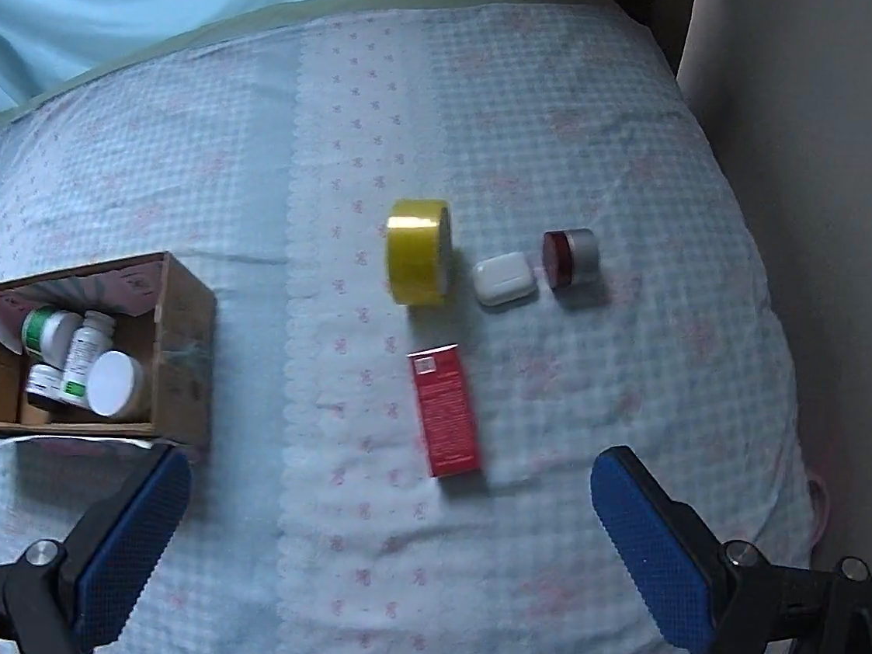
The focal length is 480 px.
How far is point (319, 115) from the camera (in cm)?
54.6
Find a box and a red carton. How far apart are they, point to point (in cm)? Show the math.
Box: pixel (160, 304), depth ≈ 37.3 cm
Red carton: pixel (440, 385), depth ≈ 37.7 cm
Offset in the image plane ≈ 24.5 cm
Depth offset = 37.7 - 37.3 = 0.4 cm
Total distance = √(offset in the image plane² + depth offset²) = √(24.5² + 0.4²) = 24.5 cm
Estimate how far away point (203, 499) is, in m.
0.403
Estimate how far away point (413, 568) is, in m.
0.354
